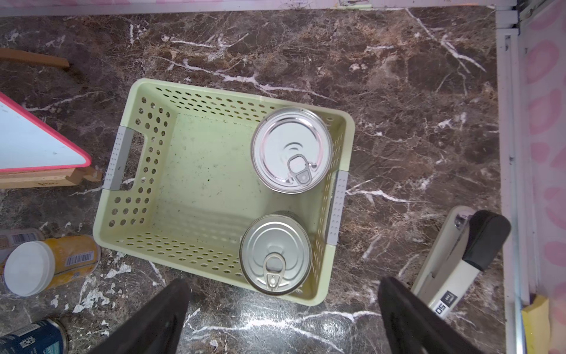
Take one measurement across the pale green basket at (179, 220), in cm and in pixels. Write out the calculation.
Physical span ~ 29.9 cm
Opposite edges: (108, 166), (341, 211)
Span in the image = sqrt((341 - 108)**2 + (211 - 166)**2) = 237 px
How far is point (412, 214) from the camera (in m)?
0.29
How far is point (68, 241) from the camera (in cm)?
30.2
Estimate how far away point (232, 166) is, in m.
0.33
